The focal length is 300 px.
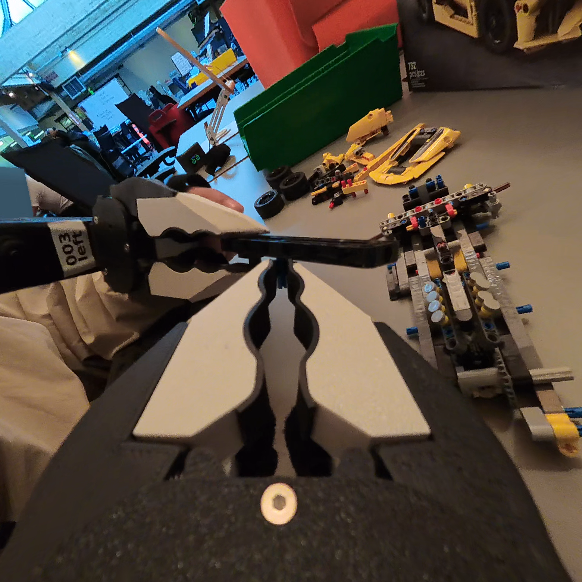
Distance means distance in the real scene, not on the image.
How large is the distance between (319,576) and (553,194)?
0.316 m

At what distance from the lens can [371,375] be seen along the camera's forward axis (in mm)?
78

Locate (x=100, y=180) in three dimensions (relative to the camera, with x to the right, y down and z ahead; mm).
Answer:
(-838, -484, 1314)

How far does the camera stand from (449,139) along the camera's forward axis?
1.152 ft

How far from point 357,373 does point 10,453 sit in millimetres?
320

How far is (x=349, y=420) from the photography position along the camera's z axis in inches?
2.61

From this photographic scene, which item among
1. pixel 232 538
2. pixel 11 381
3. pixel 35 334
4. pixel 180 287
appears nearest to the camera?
pixel 232 538

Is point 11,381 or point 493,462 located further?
point 11,381

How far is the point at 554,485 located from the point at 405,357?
0.410 feet

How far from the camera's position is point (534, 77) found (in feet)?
1.159

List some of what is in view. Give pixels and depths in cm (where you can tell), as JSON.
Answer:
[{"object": "beam", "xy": [306, 247], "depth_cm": 13.4}, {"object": "orange bin", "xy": [294, 5], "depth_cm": 58.6}, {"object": "green bin", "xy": [322, 108], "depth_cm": 50.8}, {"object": "cream sleeve", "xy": [4, 365], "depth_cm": 29.0}, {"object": "small blue pin", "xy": [281, 279]}]

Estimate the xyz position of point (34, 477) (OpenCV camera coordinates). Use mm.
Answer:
(-222, 162, 252)

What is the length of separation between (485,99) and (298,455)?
479 millimetres

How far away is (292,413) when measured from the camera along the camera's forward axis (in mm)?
220

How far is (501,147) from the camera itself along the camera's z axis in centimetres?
31.9

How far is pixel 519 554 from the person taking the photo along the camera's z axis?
4.7 centimetres

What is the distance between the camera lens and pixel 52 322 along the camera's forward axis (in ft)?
1.138

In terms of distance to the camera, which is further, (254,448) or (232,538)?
(254,448)
